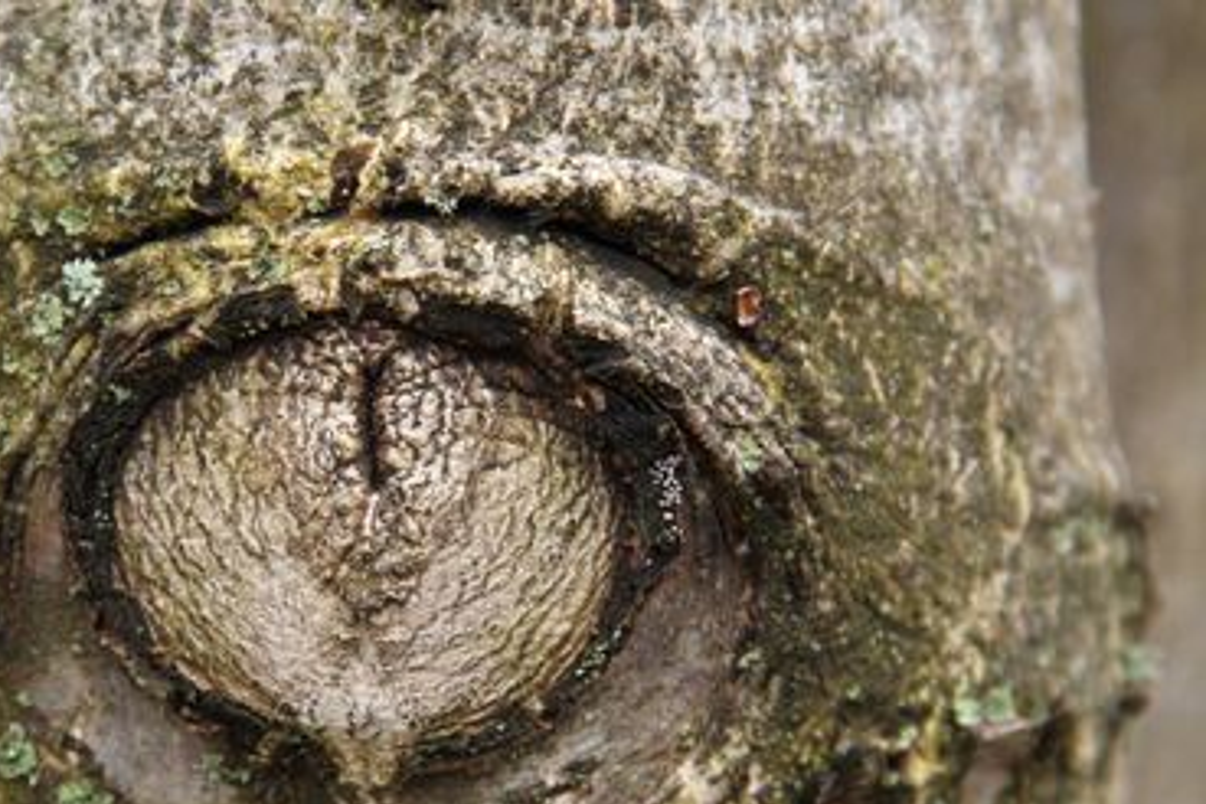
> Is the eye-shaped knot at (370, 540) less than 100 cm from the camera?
Yes.
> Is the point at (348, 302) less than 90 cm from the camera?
Yes.
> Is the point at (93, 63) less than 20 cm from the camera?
No.
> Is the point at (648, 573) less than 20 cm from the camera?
No.
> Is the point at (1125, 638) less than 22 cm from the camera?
No.
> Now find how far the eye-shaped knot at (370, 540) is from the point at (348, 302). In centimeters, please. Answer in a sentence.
Going straight from the point at (348, 302) to the eye-shaped knot at (370, 540) covers 3.2 cm.
